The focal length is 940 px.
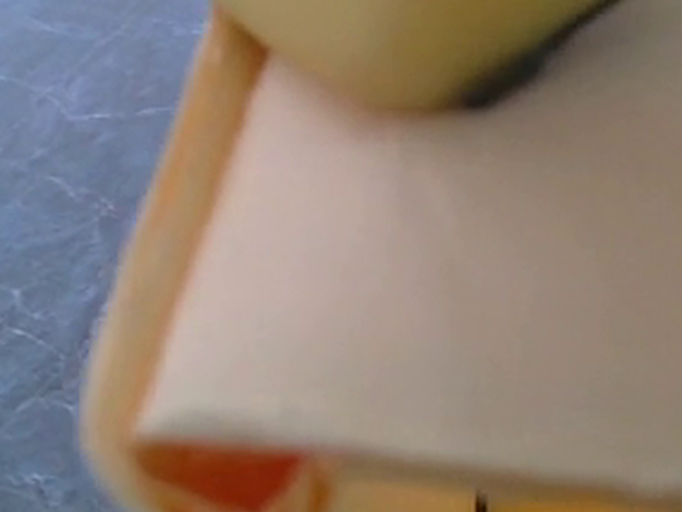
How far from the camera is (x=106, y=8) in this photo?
8.93 inches

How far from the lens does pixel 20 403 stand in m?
0.153

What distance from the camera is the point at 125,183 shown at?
18.3 cm

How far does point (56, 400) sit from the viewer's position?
15.2cm

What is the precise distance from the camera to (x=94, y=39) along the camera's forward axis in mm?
218

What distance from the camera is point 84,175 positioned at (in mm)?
186

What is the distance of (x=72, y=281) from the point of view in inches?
6.64
